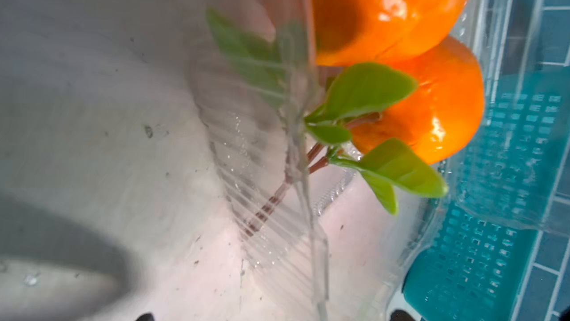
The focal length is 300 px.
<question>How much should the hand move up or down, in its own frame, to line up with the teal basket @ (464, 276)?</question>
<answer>Move the gripper 0.191 meters down.</answer>
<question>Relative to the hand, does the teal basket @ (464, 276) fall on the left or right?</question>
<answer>Easy: right.</answer>
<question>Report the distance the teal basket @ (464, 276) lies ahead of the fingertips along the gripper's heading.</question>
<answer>The teal basket @ (464, 276): 0.179 meters.</answer>
